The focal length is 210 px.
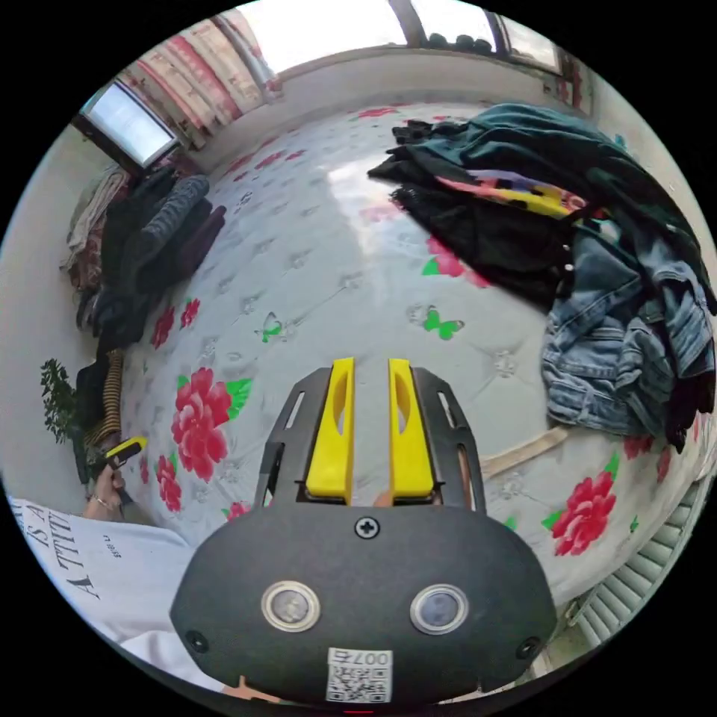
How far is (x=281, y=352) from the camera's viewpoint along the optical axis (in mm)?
239

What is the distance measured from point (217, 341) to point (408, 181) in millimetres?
420

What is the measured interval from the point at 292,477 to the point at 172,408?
1.244ft

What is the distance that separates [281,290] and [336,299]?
9.1 centimetres

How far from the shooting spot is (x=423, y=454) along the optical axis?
0.067 m

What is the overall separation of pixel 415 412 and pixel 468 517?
0.045 m

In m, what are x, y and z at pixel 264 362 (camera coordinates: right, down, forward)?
(-0.117, -0.003, 0.243)

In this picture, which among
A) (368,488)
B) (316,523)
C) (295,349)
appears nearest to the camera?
(316,523)

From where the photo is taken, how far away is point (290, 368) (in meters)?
0.228

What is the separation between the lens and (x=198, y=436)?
0.240 meters

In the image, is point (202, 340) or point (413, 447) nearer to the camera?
point (413, 447)

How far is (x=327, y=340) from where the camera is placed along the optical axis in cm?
22.6

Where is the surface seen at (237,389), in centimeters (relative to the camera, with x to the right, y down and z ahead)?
(-15.5, 3.1, 24.2)

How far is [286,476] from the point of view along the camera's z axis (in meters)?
0.062

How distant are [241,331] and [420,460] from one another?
29.6cm

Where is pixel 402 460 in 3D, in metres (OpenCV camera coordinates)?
(0.015, 0.032, 0.066)

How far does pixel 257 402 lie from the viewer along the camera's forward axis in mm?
227

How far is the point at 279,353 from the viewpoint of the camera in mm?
240

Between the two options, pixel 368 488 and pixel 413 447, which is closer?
pixel 413 447

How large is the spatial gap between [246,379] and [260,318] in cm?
8.9

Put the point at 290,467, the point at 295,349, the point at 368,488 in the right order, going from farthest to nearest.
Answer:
the point at 295,349 > the point at 368,488 > the point at 290,467

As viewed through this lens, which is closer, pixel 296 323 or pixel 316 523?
pixel 316 523

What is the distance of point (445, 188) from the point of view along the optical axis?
9.33 inches
